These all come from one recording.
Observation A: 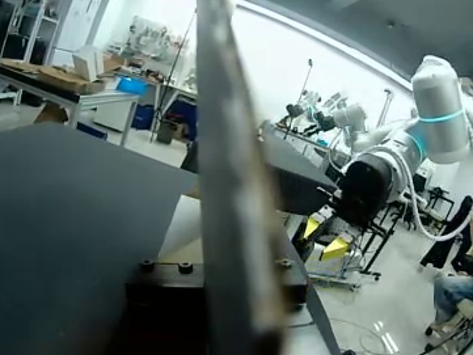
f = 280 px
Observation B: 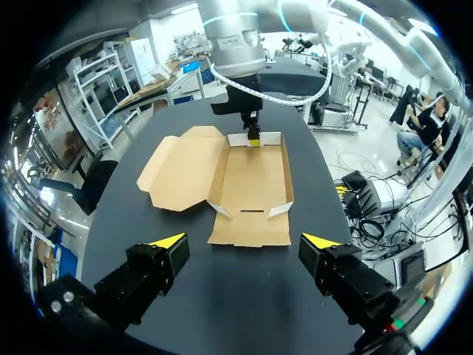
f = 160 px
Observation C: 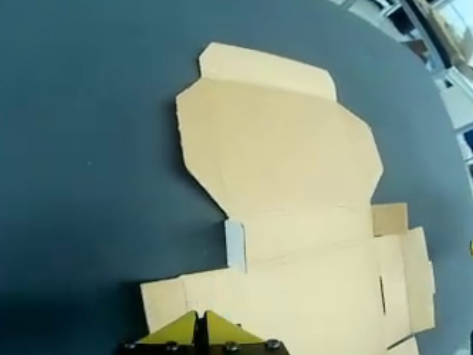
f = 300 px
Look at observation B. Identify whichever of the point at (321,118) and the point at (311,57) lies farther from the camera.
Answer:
The point at (311,57), by depth.
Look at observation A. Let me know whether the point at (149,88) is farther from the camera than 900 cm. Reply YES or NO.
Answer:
NO
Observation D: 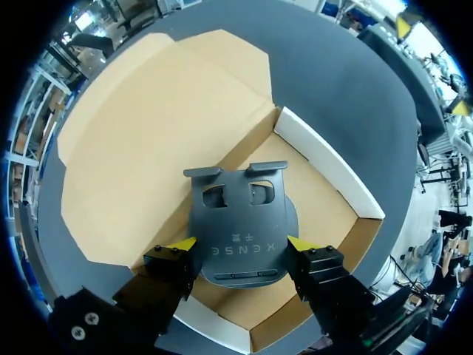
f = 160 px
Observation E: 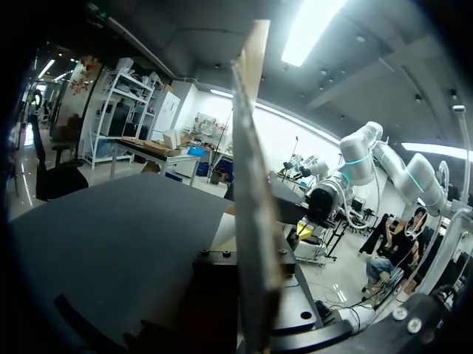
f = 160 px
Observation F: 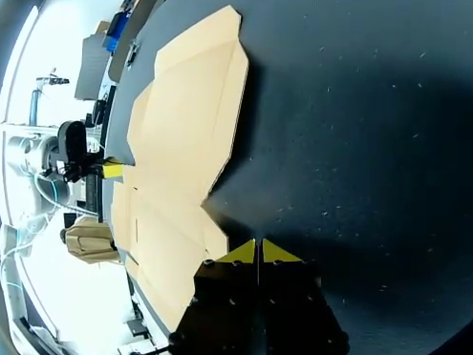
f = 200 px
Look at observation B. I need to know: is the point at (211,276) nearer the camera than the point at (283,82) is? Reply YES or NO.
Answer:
YES
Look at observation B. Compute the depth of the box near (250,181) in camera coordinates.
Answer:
Approximately 35 cm.
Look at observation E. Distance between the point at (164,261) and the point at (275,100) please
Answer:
Estimated: 487 cm.
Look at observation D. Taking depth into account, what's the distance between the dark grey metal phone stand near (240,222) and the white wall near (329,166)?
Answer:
The distance is about 10 cm.
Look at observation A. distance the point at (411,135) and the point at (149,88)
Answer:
approx 403 cm
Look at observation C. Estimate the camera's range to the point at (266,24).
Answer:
Looks like 36 cm.
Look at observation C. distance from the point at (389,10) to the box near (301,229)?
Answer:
Approximately 359 cm.
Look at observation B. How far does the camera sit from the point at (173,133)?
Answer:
I'd say 52 cm.
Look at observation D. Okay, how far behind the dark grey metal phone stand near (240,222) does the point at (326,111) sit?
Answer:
The gap is 6 cm.
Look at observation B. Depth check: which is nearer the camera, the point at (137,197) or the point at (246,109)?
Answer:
The point at (246,109), by the look of it.
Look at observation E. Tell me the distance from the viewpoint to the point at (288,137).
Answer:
470 cm from the camera.
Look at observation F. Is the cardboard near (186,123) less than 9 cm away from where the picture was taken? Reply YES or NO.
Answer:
NO
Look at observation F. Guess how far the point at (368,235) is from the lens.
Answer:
Around 7 cm.
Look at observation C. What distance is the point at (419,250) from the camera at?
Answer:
Somewhere near 33 cm.
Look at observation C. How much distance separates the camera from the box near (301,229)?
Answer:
Somewhere near 28 cm.
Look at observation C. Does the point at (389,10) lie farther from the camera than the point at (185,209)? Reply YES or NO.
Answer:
YES
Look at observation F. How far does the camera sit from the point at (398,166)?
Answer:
That's 6 cm.
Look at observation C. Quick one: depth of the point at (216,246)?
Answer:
Looks like 23 cm.
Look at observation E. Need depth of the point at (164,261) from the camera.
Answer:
Estimated at 25 cm.
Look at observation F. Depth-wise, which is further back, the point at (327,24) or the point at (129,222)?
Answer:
the point at (129,222)
